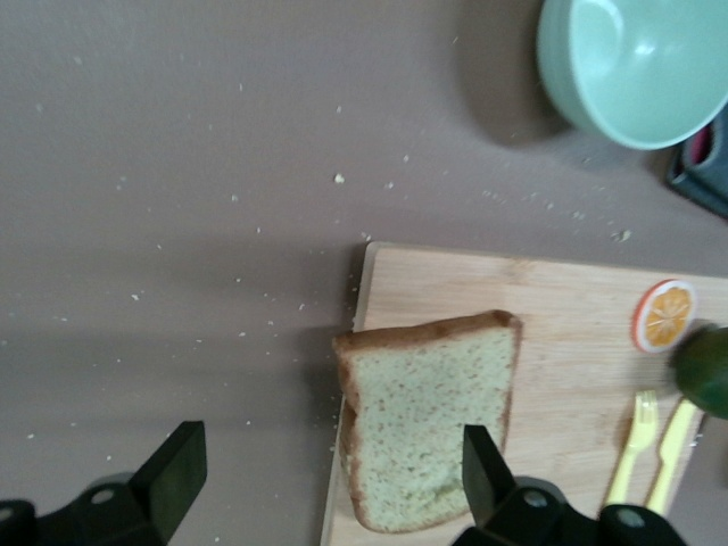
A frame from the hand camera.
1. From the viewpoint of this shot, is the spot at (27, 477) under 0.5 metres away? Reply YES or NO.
YES.
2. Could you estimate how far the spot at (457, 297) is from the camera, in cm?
The camera is 26.9 centimetres from the spot at (457, 297).
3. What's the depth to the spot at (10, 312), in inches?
Estimated at 8.2 inches.
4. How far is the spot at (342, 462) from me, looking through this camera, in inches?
The spot at (342, 462) sits about 10.4 inches away.
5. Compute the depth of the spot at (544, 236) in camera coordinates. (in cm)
Roughly 29.3 centimetres.
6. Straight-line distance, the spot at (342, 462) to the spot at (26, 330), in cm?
About 18.2 centimetres apart.
